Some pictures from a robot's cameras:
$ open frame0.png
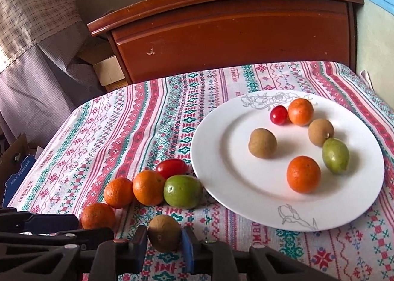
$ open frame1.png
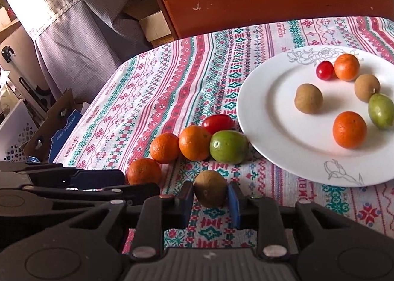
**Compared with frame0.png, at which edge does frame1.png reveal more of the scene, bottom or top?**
bottom

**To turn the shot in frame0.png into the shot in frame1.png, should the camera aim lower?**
yes

